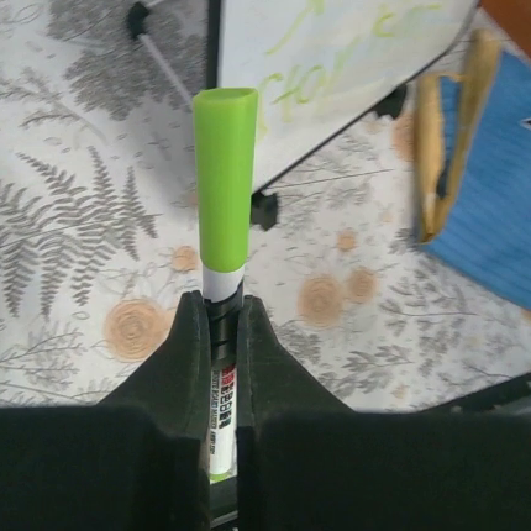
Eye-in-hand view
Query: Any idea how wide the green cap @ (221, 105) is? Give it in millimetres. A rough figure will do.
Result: Probably around 11 mm.
